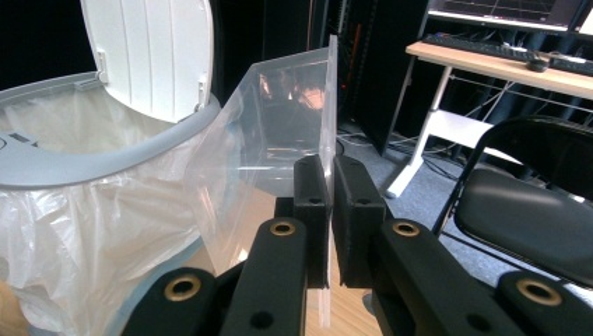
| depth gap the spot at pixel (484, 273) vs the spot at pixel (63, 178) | 101.5 cm |
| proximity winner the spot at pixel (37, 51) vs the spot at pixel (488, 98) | The spot at pixel (37, 51) |
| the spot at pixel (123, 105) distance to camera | 36.8 cm |
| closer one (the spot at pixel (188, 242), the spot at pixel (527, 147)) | The spot at pixel (188, 242) |
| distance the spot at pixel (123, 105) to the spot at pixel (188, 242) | 19.6 cm |
